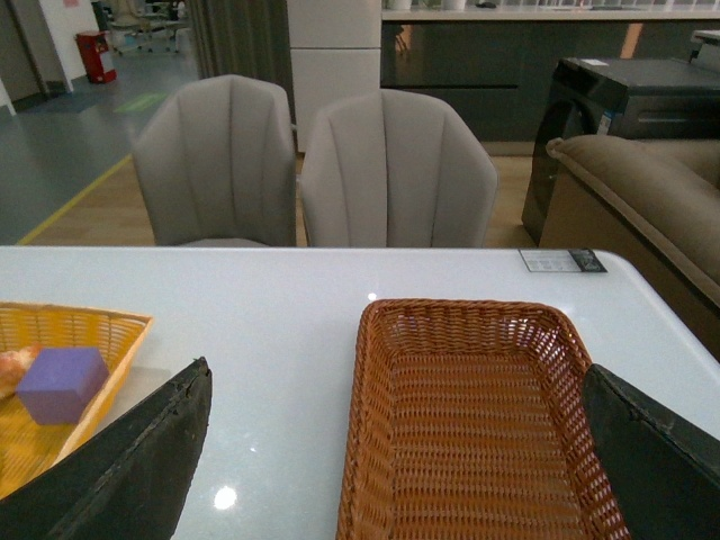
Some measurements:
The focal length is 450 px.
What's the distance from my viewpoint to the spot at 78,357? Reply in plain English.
Roughly 48.4 cm.
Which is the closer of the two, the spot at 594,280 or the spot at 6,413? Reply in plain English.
It looks like the spot at 6,413 is nearer.
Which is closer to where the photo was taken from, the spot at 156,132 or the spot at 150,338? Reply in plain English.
Going with the spot at 150,338.
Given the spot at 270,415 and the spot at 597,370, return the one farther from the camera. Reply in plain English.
That's the spot at 270,415.
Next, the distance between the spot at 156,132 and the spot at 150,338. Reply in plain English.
I get 75.7 cm.
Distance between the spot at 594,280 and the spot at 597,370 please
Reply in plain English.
roughly 75.1 cm
